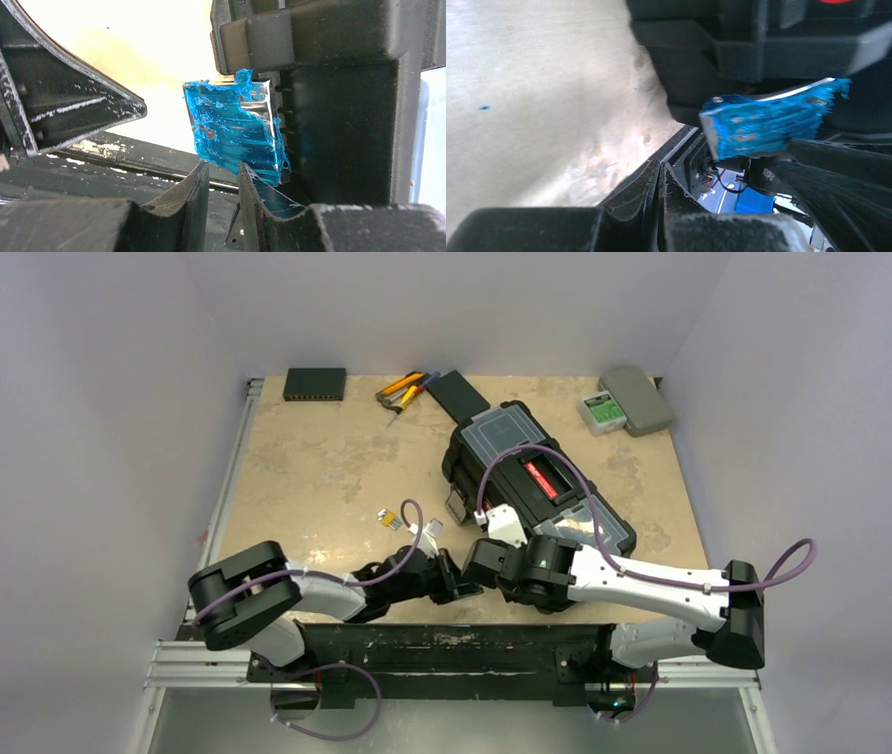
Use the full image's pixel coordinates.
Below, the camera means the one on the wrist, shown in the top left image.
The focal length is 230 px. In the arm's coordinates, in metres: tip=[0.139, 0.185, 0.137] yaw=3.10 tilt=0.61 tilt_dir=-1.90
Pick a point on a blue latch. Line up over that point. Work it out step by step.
Blue latch: pixel (231, 126)
Going straight down, the gripper lands at: (220, 159)
Offset right in the picture ≈ 0.006 m
Offset up in the picture ≈ 0.027 m
Picture right, in the arm's axes = (cos(yaw), sin(yaw)) = (cos(3.10), sin(3.10)) = (-0.999, 0.042)
Picture up, in the arm's axes = (-sin(yaw), cos(yaw)) = (-0.042, -0.999)
Move = offset right × picture right + offset up × picture up = 0.006 × (-0.999, 0.042) + 0.027 × (-0.042, -0.999) = (-0.007, -0.027) m
Target = tip + move = (0.139, 0.185) + (-0.007, -0.027) = (0.132, 0.158) m
Distance to move = √((-0.007)² + (-0.027)²) = 0.028 m
Lined up to begin with (within 0.02 m)? 0.028 ≥ 0.02, so no
